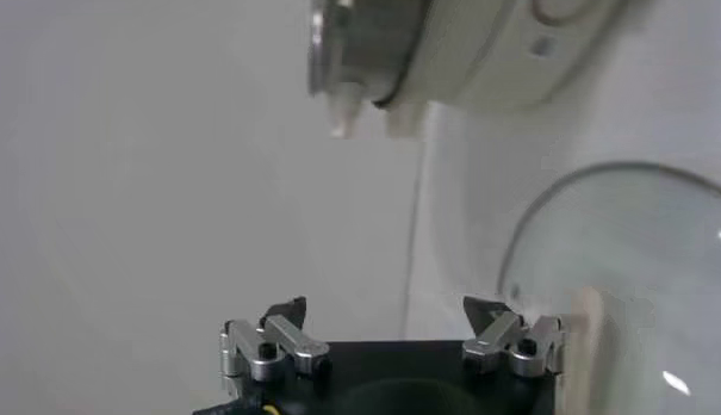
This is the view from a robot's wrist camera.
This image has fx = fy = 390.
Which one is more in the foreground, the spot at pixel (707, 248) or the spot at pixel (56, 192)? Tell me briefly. the spot at pixel (707, 248)
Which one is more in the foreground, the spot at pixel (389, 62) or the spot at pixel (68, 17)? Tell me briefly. the spot at pixel (389, 62)
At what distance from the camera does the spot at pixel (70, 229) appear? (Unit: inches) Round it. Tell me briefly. Around 24 inches.
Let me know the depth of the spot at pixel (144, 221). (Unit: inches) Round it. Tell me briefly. About 25 inches.
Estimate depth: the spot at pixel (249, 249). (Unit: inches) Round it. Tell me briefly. The depth is 26 inches.
